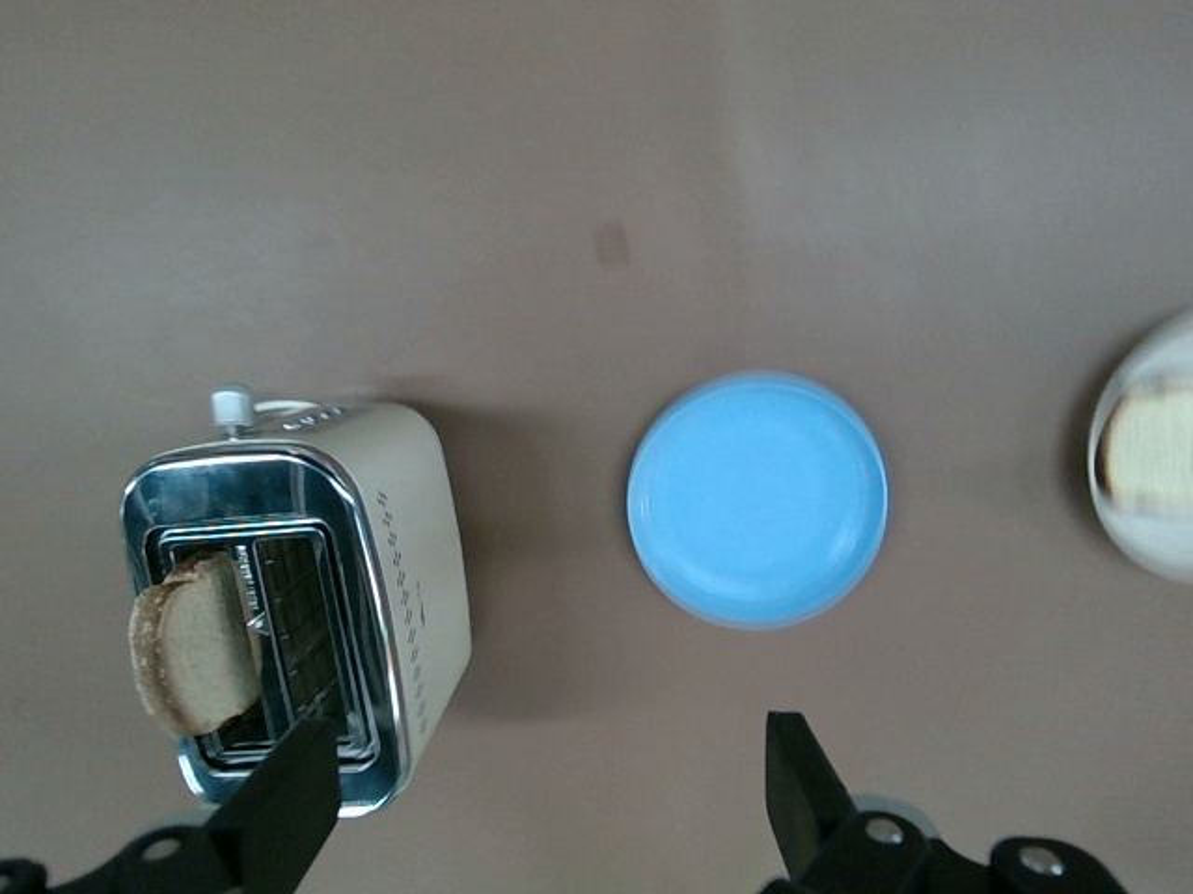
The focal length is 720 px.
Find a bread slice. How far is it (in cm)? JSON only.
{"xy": [196, 675], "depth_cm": 41.3}
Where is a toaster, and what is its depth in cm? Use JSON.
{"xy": [329, 507], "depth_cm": 41.1}
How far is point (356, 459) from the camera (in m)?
0.436
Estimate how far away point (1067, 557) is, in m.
0.577
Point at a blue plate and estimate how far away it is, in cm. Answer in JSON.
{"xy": [755, 503], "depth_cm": 57.4}
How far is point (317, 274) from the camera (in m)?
0.565
